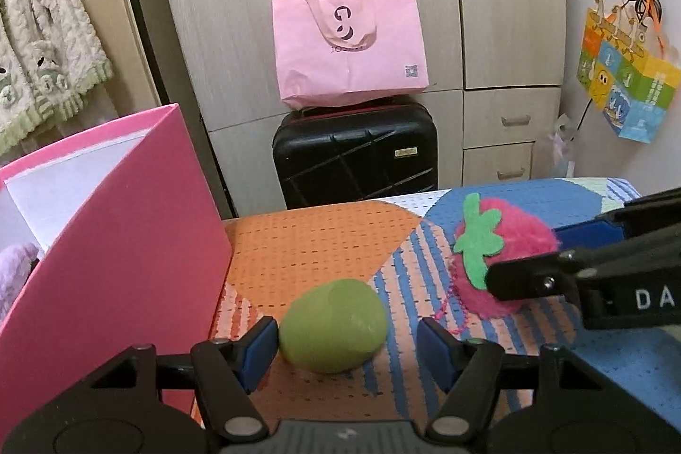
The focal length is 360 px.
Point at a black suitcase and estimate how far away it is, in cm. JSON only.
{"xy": [368, 150], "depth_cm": 70.9}
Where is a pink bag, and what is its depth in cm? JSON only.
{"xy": [349, 43], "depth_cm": 66.0}
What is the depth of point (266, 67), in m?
0.78
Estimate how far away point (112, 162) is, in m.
0.19
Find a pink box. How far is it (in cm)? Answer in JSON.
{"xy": [115, 204], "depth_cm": 11.5}
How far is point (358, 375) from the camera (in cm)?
16.0
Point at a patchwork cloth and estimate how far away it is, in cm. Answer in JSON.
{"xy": [394, 245], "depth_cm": 22.6}
